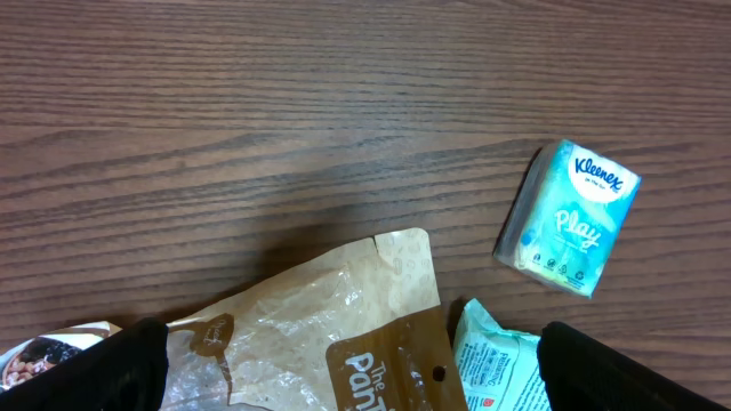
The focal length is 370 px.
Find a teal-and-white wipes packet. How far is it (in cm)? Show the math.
Location: (579, 188)
Opposite edges: (540, 280), (594, 154)
Apparent size = √((594 - 540)² + (280 - 154)²) = 137 px
Real size ≈ 7.3 cm
Distance from the camera = focal length × real size / apparent size = 370 × 7.3 / 137 = 19.7 cm
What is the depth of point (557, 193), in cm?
19.6
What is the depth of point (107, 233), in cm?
20.6
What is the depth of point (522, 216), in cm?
20.5
